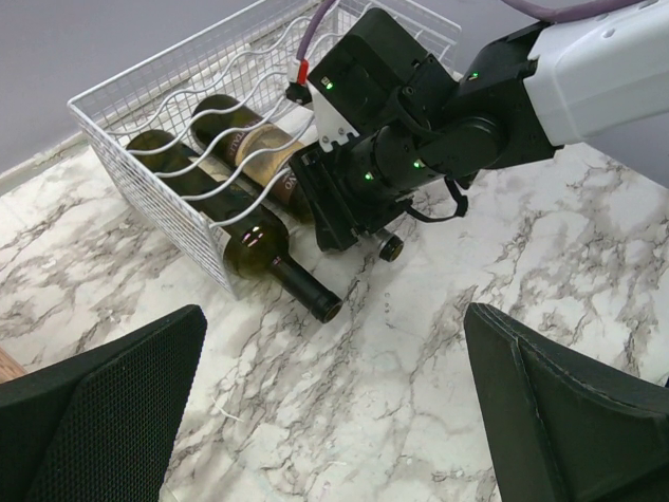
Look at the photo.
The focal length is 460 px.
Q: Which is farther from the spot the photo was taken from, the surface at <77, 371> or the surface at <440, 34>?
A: In terms of distance to the camera, between the surface at <77, 371> and the surface at <440, 34> the larger belongs to the surface at <440, 34>.
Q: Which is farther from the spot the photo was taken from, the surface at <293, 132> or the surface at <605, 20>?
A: In terms of distance to the camera, between the surface at <293, 132> and the surface at <605, 20> the larger belongs to the surface at <293, 132>.
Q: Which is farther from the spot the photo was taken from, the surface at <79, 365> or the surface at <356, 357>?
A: In terms of distance to the camera, between the surface at <79, 365> and the surface at <356, 357> the larger belongs to the surface at <356, 357>.
